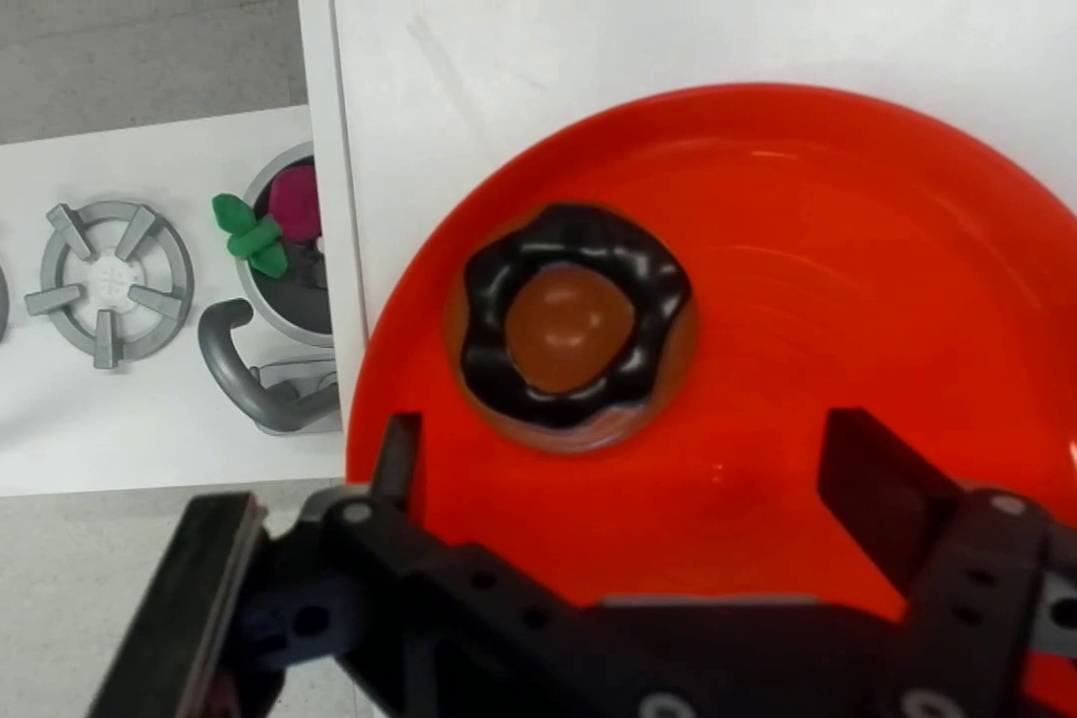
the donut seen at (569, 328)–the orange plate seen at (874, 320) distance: 8 cm.
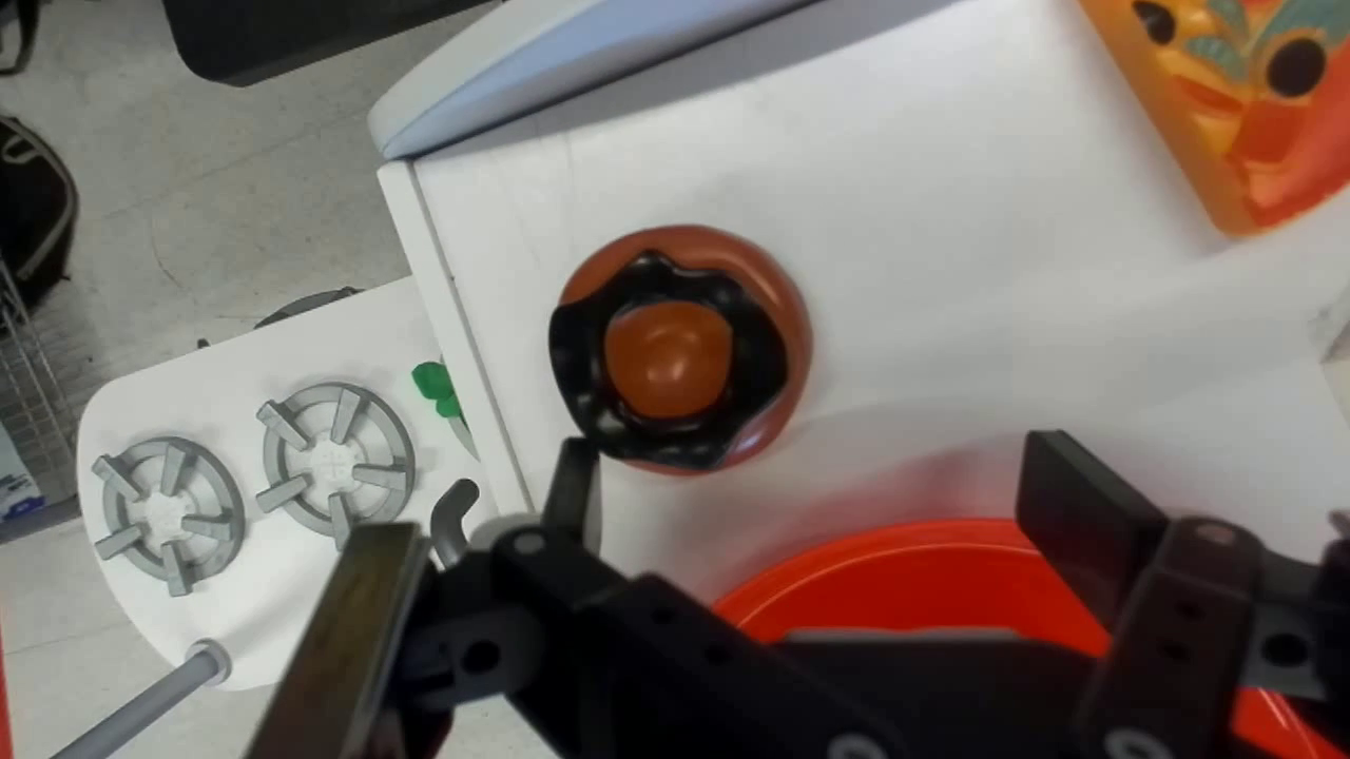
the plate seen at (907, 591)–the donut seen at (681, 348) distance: 9 cm.
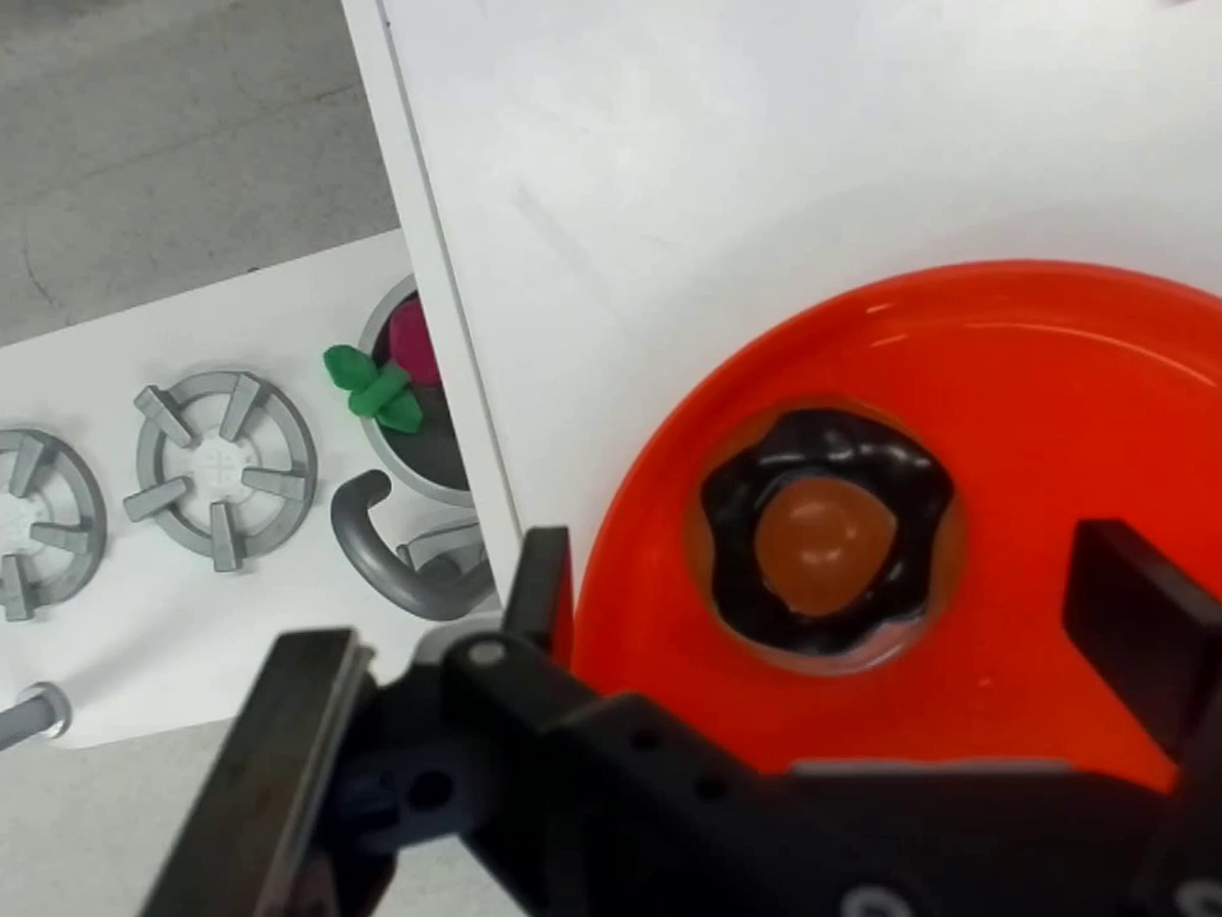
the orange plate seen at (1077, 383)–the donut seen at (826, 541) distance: 6 cm.
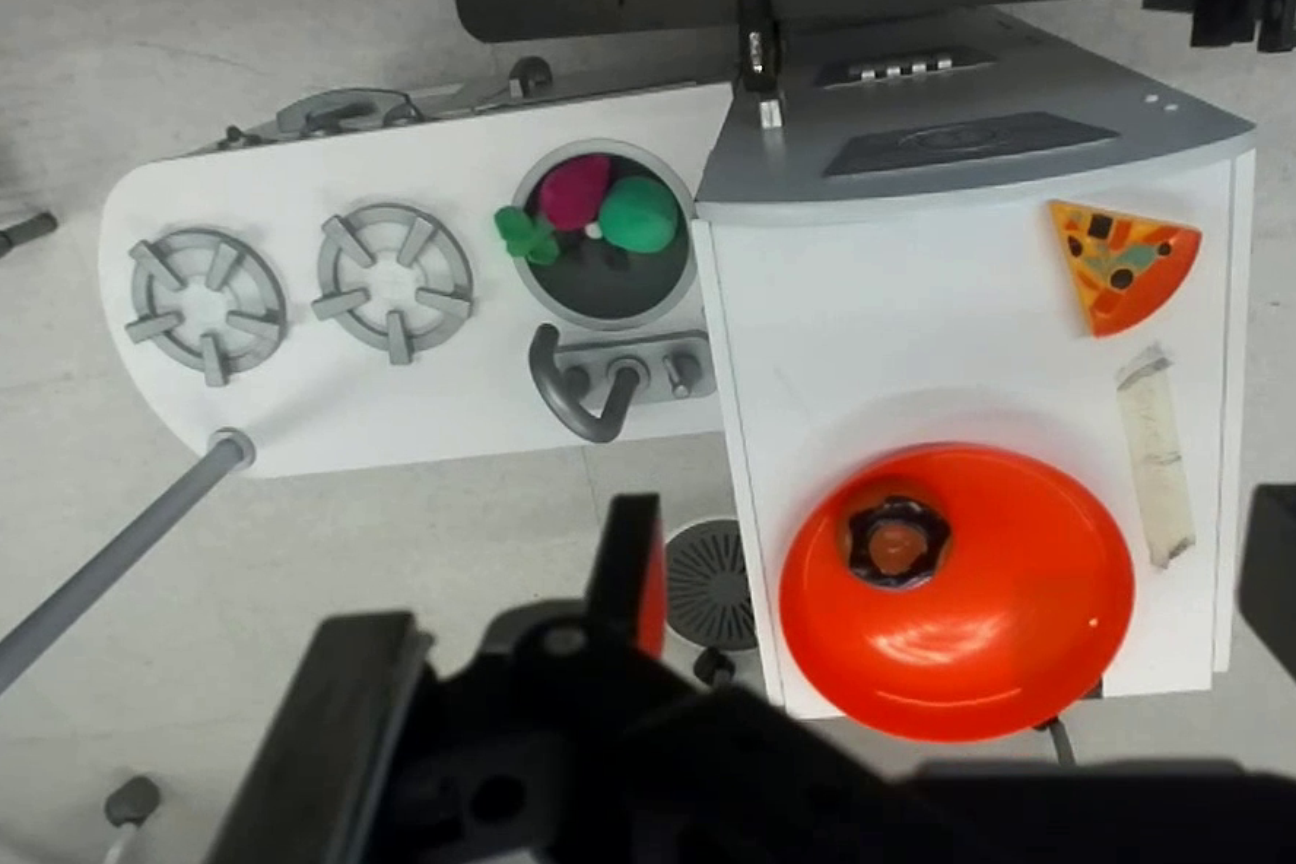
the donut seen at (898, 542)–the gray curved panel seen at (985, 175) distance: 19 cm.
